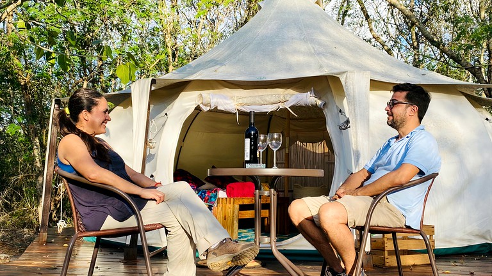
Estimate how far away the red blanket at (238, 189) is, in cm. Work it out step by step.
Edge pixels: (225, 190), (255, 189)
True size ≈ 29.4 cm
Size in pixels = √((255 − 225)² + (190 − 189)²) = 30 px
Focal length ≈ 560 px
Distance from the camera = focal length × true size / size in pixels = 560 × 29.4 / 30 = 548.8 cm
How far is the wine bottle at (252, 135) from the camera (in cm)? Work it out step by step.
Edge pixels: (251, 111), (251, 164)
True size ≈ 34.8 cm
Size in pixels = 164 − 111 = 53 px
Distance from the camera = focal length × true size / size in pixels = 560 × 34.8 / 53 = 367.7 cm
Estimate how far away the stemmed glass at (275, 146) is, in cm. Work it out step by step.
Edge pixels: (275, 132), (275, 168)
True size ≈ 21.5 cm
Size in pixels = 168 − 132 = 36 px
Distance from the camera = focal length × true size / size in pixels = 560 × 21.5 / 36 = 334.4 cm
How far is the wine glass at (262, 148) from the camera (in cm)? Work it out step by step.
Edge pixels: (263, 134), (263, 163)
True size ≈ 17.8 cm
Size in pixels = 163 − 134 = 29 px
Distance from the camera = focal length × true size / size in pixels = 560 × 17.8 / 29 = 343.7 cm
